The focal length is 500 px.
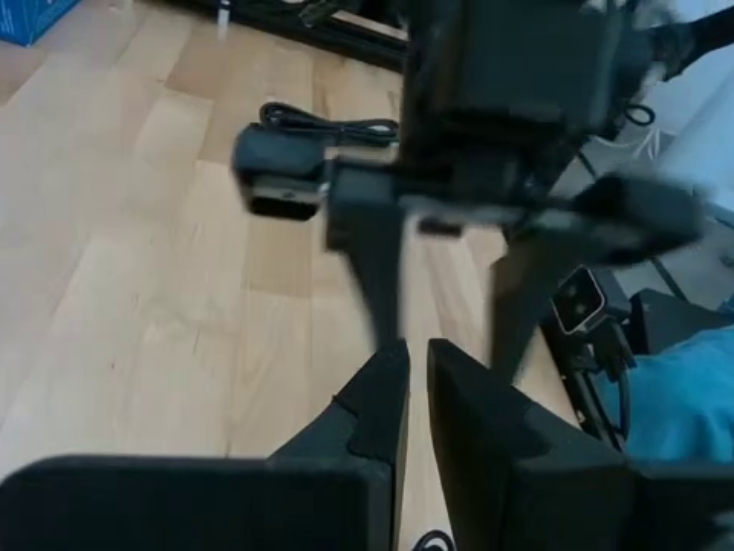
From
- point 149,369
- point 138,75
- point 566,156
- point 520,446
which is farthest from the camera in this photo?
point 138,75

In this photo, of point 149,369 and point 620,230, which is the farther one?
point 149,369

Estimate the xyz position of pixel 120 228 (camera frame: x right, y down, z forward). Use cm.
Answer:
(-16.1, -3.0, 32.1)

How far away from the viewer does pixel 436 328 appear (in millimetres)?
355

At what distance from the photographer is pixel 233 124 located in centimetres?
45.1

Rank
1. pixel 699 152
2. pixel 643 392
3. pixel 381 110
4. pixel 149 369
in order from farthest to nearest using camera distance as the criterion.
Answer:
pixel 699 152 > pixel 381 110 > pixel 643 392 > pixel 149 369

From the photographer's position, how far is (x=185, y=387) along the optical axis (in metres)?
0.259

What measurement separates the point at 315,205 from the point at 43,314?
16.9 centimetres

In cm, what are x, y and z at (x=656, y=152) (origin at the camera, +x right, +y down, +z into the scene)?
(192.4, -81.8, 326.9)

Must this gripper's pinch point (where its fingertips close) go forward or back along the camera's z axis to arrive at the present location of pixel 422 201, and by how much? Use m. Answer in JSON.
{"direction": "forward", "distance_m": 0.079}

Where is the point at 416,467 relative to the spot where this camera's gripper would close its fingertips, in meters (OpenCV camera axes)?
(0.017, 0.086, 0.162)

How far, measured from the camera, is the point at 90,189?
1.103ft

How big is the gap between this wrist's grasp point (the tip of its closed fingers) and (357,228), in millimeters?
91

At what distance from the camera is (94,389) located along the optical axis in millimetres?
243

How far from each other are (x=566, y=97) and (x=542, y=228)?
0.212ft

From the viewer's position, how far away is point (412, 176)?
18.9 centimetres

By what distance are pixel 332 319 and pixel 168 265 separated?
11.0 cm

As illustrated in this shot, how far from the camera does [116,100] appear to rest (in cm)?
41.9

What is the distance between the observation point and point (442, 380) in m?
0.085

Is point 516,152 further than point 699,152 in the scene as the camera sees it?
No

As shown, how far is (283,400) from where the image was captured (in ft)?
0.897

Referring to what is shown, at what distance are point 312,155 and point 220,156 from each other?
258 millimetres

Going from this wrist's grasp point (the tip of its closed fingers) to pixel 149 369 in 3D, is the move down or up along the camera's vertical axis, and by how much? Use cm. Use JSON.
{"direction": "down", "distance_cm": 2.9}

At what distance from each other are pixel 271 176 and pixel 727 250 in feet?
11.066

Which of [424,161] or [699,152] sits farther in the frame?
[699,152]

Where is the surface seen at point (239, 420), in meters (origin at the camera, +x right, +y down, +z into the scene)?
(-0.067, 0.075, 0.257)
